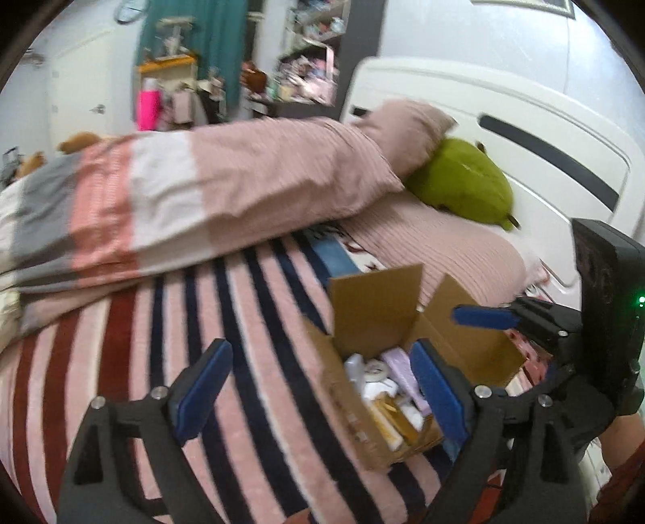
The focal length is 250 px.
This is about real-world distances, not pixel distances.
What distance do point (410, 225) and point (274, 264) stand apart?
0.332 meters

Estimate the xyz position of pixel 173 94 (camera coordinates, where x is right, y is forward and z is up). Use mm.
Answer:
(-1451, 1623, 1747)

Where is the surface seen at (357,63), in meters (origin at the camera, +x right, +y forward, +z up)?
(0.217, 1.069, 1.239)

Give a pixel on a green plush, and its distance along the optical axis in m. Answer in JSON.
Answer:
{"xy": [464, 181], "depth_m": 0.550}

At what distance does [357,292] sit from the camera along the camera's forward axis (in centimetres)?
26.5

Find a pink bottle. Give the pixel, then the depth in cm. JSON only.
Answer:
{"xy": [148, 109], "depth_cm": 152.0}

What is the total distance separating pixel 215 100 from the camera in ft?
6.152

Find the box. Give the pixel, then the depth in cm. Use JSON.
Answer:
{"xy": [375, 306], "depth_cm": 28.5}

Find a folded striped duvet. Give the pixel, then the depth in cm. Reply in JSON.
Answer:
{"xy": [182, 202], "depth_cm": 42.2}

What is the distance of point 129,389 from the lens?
260 mm

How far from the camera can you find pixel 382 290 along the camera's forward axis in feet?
0.918

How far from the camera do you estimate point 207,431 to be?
0.253 m

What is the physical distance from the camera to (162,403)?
0.211ft

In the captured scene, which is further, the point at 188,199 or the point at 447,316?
the point at 188,199

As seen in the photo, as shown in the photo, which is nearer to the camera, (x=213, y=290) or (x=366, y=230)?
(x=213, y=290)

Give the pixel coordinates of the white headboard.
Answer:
(524, 133)

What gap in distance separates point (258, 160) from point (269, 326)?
1.150 ft

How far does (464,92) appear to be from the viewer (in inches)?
23.84

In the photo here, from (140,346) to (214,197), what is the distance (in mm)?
315

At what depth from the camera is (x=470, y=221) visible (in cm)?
59.5

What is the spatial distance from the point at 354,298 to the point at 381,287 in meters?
0.037

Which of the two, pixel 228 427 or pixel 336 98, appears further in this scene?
pixel 336 98
